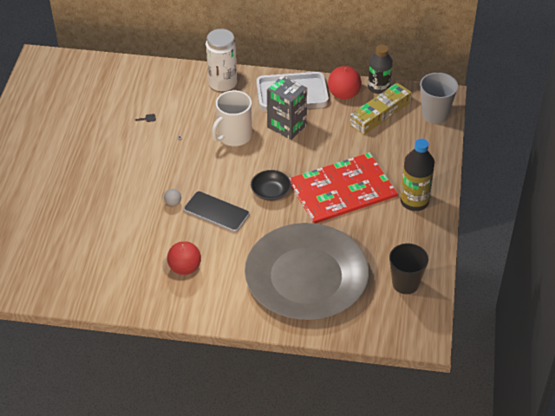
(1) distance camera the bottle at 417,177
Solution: around 255 centimeters
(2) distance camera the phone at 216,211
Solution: around 263 centimeters
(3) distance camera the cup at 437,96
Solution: around 284 centimeters
